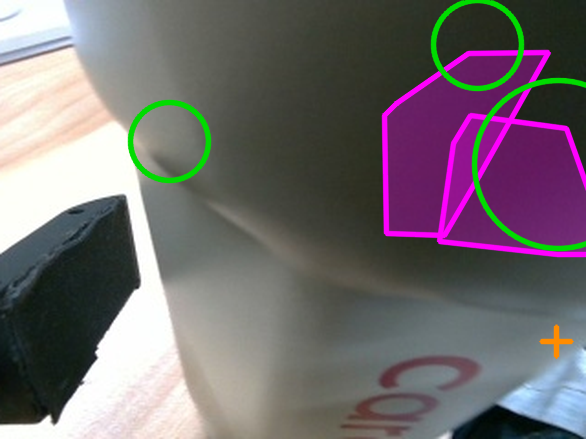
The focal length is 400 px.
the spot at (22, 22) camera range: 10.3 inches
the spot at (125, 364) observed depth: 5.2 inches
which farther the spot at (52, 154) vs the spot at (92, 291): The spot at (52, 154)
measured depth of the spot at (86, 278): 2.7 inches
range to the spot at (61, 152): 8.0 inches
